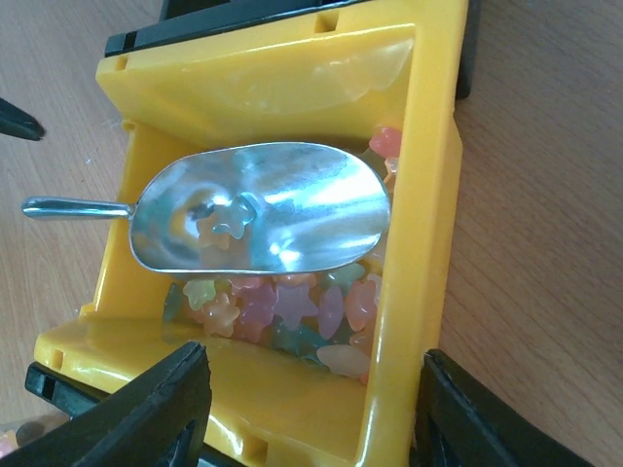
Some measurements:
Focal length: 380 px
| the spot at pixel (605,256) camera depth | 12.8 cm |
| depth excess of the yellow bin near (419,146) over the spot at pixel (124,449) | 2.5 cm |
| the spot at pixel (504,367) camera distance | 13.7 cm |
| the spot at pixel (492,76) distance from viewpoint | 15.6 cm |
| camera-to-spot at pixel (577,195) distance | 13.5 cm |
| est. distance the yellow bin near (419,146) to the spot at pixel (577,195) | 8.6 cm |
